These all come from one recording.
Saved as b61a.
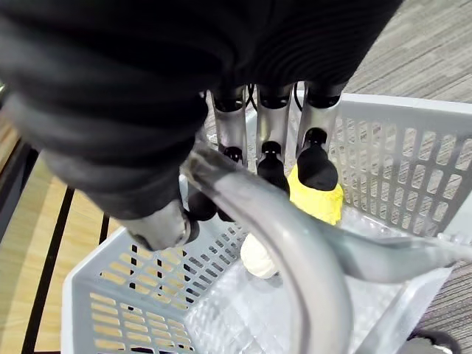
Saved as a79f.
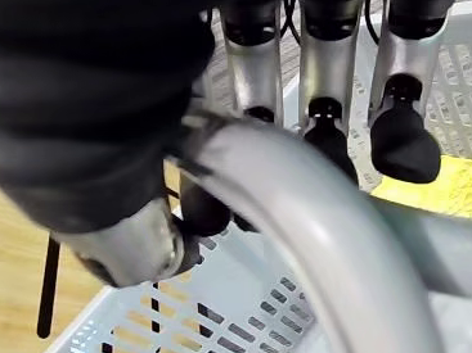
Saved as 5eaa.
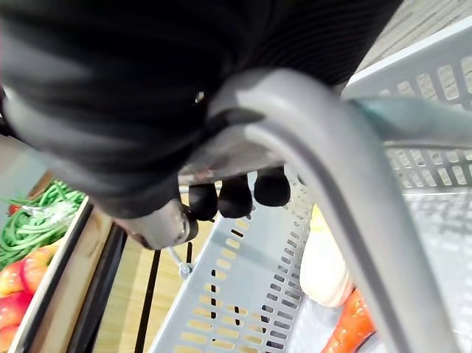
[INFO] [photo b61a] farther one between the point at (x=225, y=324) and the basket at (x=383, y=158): The point at (x=225, y=324).
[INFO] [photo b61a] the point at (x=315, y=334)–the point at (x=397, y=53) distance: 109.6 cm.
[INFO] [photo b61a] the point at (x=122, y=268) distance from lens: 28.9 cm.
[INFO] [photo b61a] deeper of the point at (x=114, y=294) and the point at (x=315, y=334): The point at (x=114, y=294).
